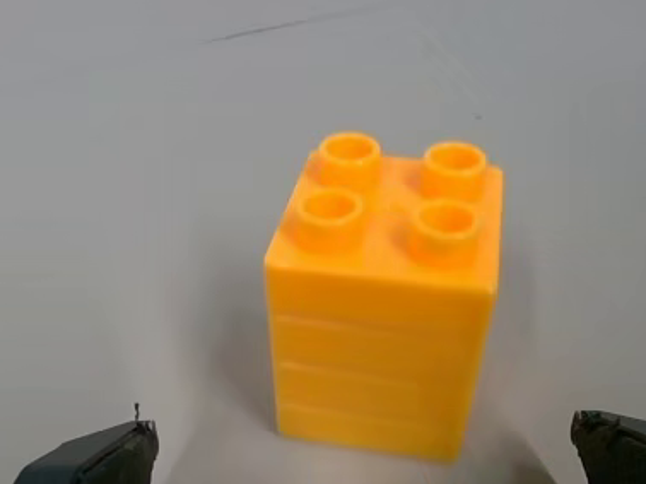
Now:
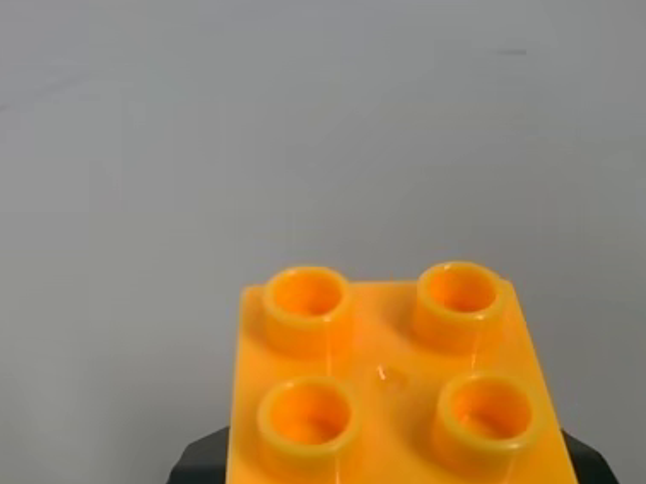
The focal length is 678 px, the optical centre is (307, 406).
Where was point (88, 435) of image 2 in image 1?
hidden
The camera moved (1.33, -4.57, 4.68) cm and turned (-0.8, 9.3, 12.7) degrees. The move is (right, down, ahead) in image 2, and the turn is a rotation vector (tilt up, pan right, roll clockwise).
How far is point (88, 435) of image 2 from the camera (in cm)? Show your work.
In image 1: hidden, so can't triangulate
Depth by eye ≈ 11.3 cm
